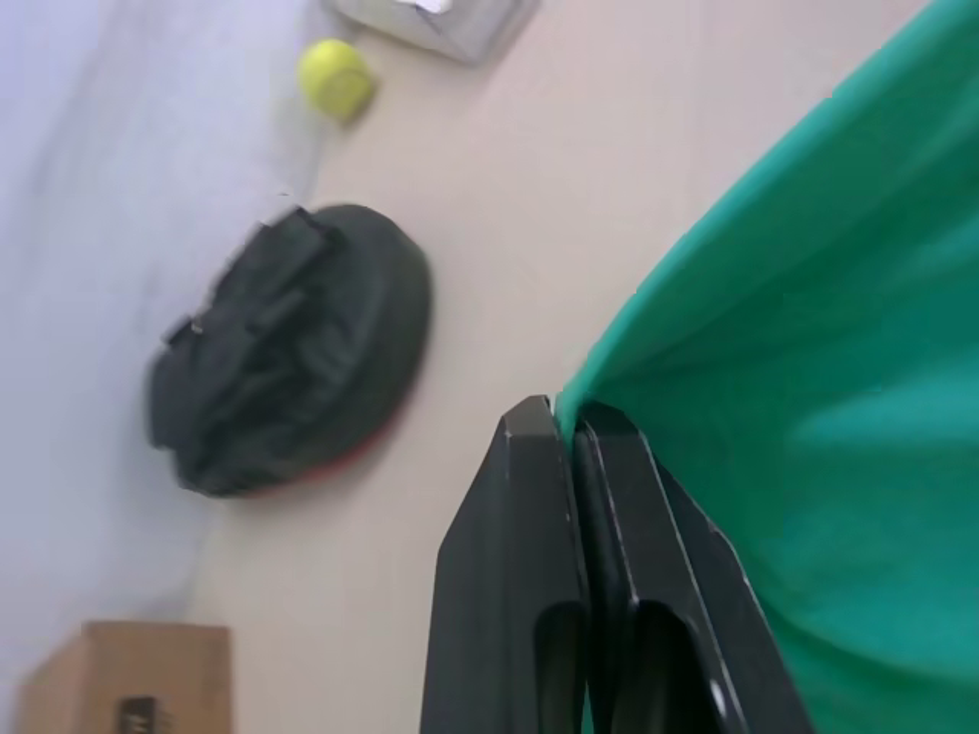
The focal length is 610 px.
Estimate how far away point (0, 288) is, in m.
0.418
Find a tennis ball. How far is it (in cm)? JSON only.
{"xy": [337, 75], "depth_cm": 54.7}
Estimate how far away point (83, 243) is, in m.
0.453
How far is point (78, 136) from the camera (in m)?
0.455
